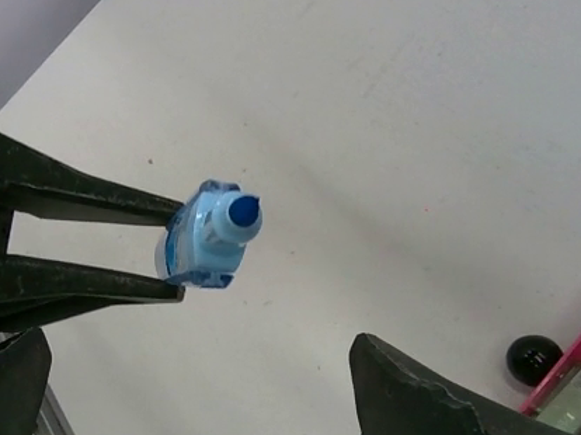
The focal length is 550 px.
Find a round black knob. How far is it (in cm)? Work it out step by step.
Location: (532, 354)
Opposite edges: (514, 378), (547, 337)
Apparent span = sqrt((547 - 514)^2 + (378 - 337)^2) = 53 px
Physical span ≈ 2.9 cm
Depth = focal length * physical span / apparent span = 550 * 2.9 / 53 = 30.1 cm
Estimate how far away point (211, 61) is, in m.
0.541
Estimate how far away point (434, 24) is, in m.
0.442
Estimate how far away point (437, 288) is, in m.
0.377
